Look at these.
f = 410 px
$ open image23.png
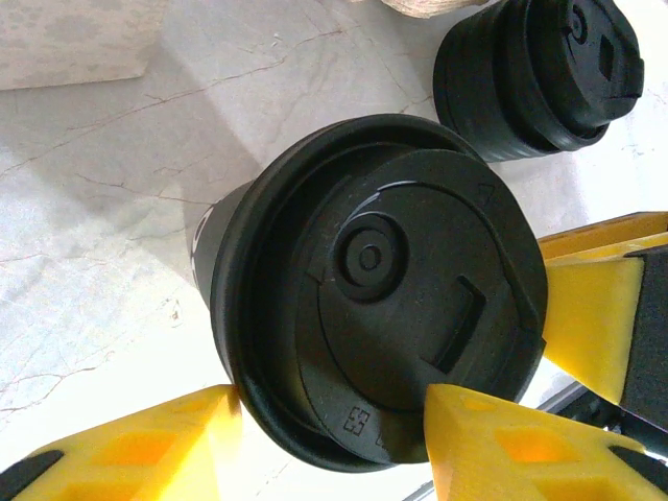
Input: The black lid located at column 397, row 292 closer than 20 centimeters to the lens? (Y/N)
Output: Y
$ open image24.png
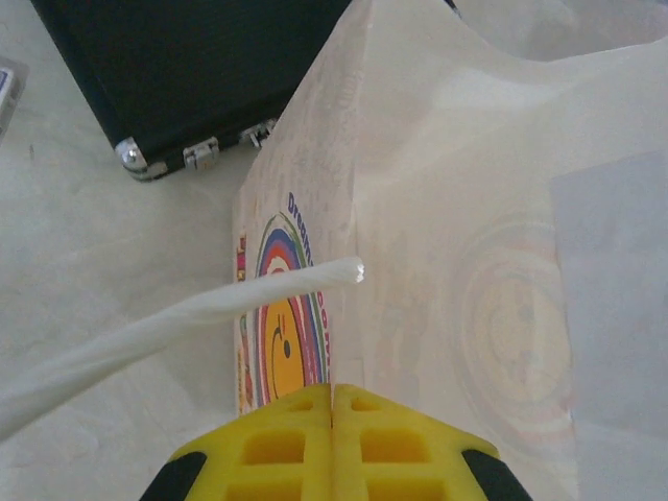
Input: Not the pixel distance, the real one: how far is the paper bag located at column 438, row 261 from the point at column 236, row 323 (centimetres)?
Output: roughly 18.4 centimeters
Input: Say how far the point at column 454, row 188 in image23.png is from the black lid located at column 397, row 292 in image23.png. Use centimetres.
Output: About 2.6 centimeters, straight-line.
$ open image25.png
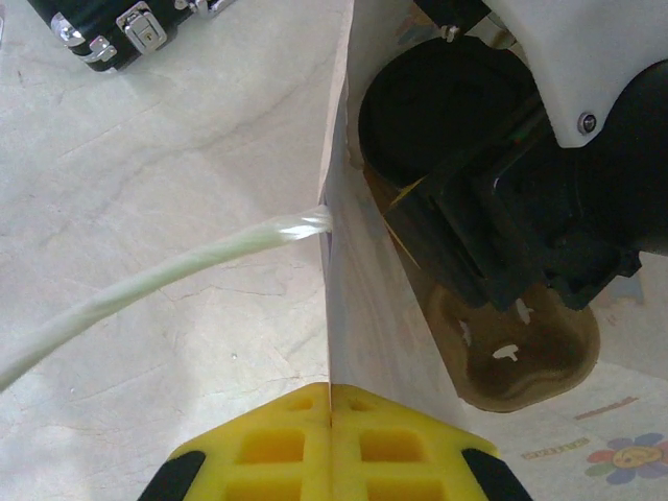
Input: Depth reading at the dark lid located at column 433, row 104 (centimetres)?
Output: 19.9 centimeters or so.
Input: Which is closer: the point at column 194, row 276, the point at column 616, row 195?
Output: The point at column 616, row 195 is closer.
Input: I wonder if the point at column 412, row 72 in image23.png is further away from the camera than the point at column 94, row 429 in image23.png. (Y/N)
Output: Y
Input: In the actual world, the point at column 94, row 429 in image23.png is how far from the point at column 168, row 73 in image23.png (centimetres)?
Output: Approximately 14.8 centimeters.
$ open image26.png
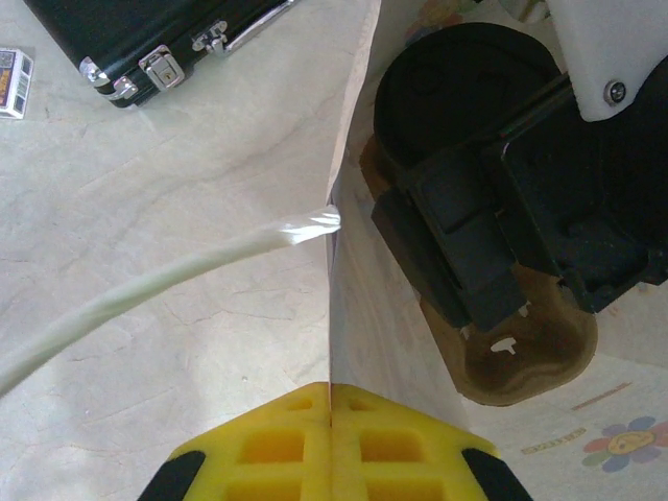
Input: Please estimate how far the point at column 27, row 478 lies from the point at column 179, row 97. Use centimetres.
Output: They're about 35.3 centimeters apart.
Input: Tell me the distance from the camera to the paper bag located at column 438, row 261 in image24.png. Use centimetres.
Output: 36.8 centimeters from the camera.
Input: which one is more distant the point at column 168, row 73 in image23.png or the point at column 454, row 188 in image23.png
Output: The point at column 168, row 73 in image23.png lies farther out.
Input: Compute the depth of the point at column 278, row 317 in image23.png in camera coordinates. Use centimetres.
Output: Looks like 7.9 centimeters.
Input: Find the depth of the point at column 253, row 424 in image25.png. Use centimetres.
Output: 7.2 centimeters or so.
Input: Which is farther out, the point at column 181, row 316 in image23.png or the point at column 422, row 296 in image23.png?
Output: It would be the point at column 181, row 316 in image23.png.
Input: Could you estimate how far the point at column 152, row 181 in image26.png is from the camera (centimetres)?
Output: It's about 36.8 centimeters away.
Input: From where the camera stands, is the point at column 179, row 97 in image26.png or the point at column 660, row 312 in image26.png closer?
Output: The point at column 660, row 312 in image26.png is nearer the lens.
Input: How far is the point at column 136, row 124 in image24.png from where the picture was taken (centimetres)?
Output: Roughly 26.8 centimeters from the viewpoint.
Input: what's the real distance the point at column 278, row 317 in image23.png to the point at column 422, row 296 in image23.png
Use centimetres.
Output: It's about 3.1 centimeters.
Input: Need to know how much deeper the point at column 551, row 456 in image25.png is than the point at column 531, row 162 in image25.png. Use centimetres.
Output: Depth difference is 19.8 centimeters.
